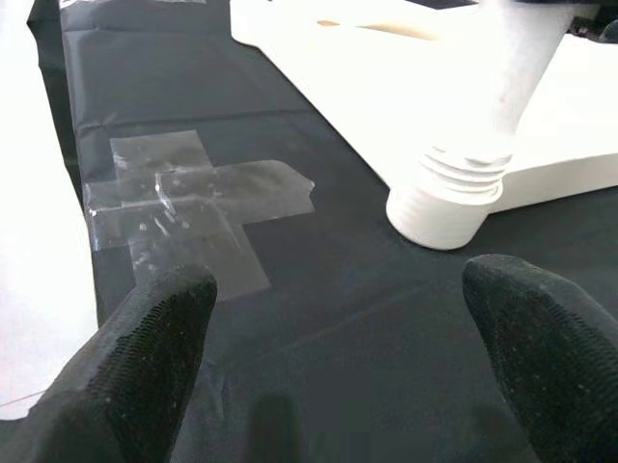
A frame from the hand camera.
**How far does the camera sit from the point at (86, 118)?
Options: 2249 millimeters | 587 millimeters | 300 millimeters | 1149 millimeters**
300 millimeters

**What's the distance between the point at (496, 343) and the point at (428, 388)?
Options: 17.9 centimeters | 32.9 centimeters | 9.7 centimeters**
9.7 centimeters

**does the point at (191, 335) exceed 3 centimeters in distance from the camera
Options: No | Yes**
Yes

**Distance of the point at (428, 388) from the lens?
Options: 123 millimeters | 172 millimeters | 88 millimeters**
172 millimeters

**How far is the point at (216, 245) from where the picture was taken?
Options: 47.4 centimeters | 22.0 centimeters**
22.0 centimeters

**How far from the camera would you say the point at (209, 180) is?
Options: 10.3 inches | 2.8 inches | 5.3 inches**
10.3 inches

